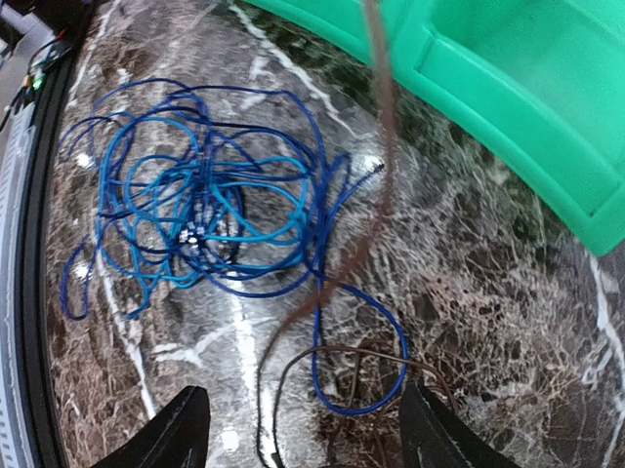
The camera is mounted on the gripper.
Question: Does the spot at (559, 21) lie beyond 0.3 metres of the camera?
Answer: No

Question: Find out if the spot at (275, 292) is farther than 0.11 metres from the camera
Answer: Yes

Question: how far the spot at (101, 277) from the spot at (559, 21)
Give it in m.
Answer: The distance separating the spot at (101, 277) and the spot at (559, 21) is roughly 0.338 metres.

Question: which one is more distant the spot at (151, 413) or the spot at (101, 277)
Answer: Comparing how far the spot at (151, 413) and the spot at (101, 277) are from the camera, the farther is the spot at (101, 277).

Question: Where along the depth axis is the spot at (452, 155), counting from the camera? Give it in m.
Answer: Seen from the camera, the spot at (452, 155) lies at a depth of 0.144 metres.

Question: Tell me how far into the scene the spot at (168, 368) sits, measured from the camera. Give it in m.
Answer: The camera depth at the spot at (168, 368) is 0.155 metres.

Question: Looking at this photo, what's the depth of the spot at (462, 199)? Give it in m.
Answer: The camera sees the spot at (462, 199) at a depth of 0.138 metres.

